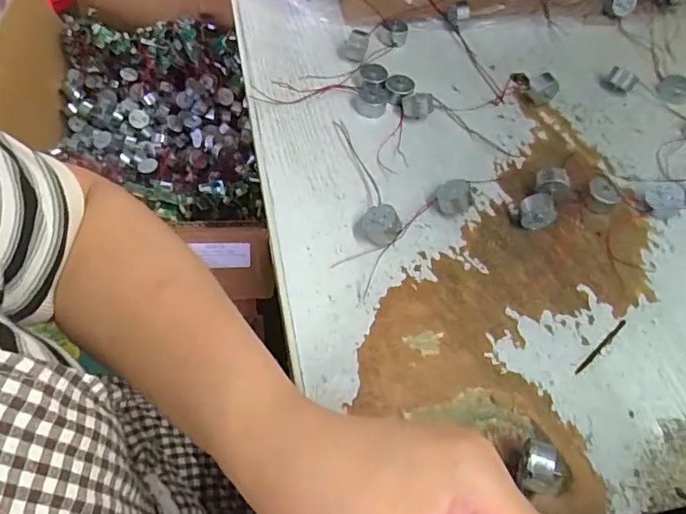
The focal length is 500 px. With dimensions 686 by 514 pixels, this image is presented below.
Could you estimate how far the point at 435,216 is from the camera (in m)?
0.35

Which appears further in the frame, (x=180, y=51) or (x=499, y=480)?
(x=180, y=51)

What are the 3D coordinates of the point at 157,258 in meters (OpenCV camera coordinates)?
(-0.096, 0.001, 0.262)

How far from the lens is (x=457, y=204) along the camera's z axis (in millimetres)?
338

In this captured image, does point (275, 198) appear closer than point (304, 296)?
No

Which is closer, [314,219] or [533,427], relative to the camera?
[533,427]

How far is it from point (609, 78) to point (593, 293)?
0.22 m

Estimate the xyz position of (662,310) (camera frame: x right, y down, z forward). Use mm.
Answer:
(202, 34, 319)

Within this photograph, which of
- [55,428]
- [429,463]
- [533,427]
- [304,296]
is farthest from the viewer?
[304,296]

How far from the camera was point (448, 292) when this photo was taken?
31.5cm

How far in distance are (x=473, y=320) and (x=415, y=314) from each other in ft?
0.12

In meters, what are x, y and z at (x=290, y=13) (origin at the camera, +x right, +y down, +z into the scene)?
(-0.048, -0.225, 0.464)

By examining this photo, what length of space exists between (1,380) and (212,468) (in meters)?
0.28

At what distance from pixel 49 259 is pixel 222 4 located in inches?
22.83

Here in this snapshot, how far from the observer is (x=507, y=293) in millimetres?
316

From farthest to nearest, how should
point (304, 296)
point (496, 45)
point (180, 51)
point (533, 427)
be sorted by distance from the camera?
point (180, 51) > point (496, 45) > point (304, 296) > point (533, 427)

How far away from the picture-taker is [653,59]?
1.518 ft

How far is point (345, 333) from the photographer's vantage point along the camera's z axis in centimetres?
29.7

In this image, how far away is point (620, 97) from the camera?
0.43 m

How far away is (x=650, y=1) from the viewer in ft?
1.64

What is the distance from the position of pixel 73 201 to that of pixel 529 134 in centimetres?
32.9

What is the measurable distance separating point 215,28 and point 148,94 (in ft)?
0.49

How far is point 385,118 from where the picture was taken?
1.317 feet
